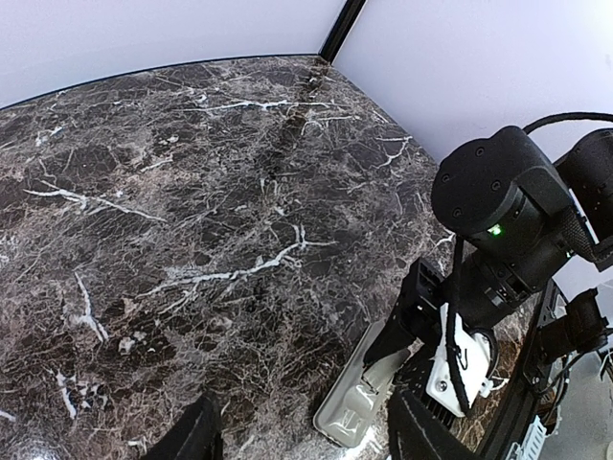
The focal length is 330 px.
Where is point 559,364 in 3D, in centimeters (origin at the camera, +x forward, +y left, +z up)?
(42.1, -46.4, -23.6)

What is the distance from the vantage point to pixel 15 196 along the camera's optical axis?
0.257 metres

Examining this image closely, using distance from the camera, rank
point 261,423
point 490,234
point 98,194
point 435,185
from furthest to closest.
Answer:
1. point 98,194
2. point 261,423
3. point 435,185
4. point 490,234

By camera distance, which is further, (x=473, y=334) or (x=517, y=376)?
(x=517, y=376)

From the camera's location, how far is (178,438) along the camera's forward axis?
0.063 meters

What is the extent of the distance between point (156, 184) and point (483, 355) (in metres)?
0.348

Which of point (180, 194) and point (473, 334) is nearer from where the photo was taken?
point (473, 334)

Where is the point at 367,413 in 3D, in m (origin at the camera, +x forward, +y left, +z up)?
(0.259, -0.061, -0.162)

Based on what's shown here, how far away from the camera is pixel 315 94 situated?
0.575m

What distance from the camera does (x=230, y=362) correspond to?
0.266 meters

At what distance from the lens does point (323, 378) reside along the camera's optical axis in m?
0.288

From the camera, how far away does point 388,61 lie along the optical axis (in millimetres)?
664

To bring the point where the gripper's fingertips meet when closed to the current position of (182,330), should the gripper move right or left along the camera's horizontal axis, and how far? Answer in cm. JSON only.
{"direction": "left", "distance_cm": 10.4}

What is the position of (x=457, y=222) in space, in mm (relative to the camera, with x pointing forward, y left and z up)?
(162, -85, 5)

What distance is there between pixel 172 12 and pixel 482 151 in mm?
498

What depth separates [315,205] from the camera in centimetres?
41.0

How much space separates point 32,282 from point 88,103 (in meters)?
0.263

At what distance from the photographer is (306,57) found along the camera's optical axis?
0.660 metres

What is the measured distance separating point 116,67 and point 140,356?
17.26 inches

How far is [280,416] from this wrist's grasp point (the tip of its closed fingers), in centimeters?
19.4

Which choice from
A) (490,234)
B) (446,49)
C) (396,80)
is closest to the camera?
(490,234)

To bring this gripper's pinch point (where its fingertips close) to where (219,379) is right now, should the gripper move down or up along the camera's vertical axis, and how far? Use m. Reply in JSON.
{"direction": "down", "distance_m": 0.071}

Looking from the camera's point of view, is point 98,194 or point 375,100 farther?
point 375,100

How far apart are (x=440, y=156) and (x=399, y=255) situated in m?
0.370

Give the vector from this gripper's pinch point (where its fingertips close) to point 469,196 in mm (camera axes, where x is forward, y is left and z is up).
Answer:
(68, -90, 73)

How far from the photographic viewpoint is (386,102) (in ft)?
2.315

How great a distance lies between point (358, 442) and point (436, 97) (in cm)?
64.9
